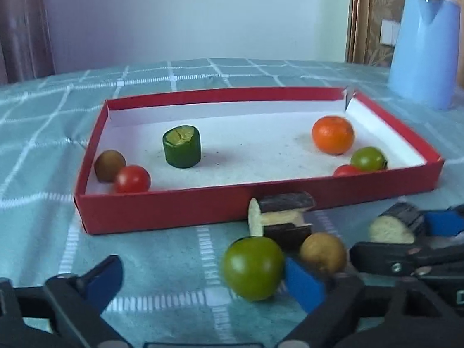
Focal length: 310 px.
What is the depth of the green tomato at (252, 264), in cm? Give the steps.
Physical span ≈ 3.4 cm
Edges: (252, 237), (252, 301)
Span in the image = 301 − 237 = 64 px
Distance = focal length × physical span / span in the image = 310 × 3.4 / 64 = 16.5 cm
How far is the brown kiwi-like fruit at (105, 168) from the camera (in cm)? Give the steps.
Physical span ≈ 2.8 cm
Edges: (98, 179), (118, 151)
Span in the image = √((118 − 98)² + (179 − 151)²) = 34 px
Distance = focal length × physical span / span in the image = 310 × 2.8 / 34 = 25.5 cm
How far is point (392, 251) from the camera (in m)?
0.141
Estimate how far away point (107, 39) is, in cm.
113.0
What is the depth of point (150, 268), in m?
0.182
